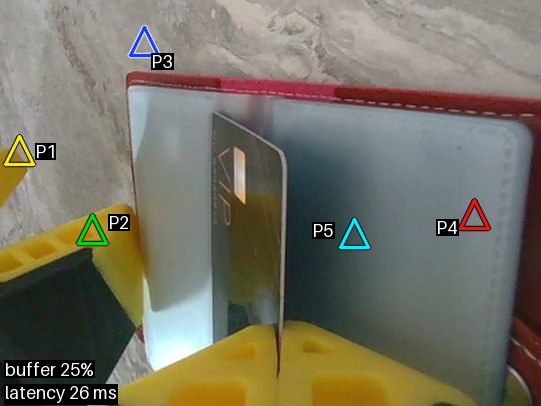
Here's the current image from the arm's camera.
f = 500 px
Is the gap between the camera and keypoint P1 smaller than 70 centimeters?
Yes
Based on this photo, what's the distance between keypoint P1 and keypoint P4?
33.7 centimeters
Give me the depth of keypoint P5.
Somewhere near 9.6 centimeters.
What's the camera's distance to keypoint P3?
About 17.7 centimeters.
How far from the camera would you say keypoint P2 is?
Estimated at 16.5 centimeters.
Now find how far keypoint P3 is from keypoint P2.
~7.0 centimeters
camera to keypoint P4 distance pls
The depth is 7.6 centimeters.
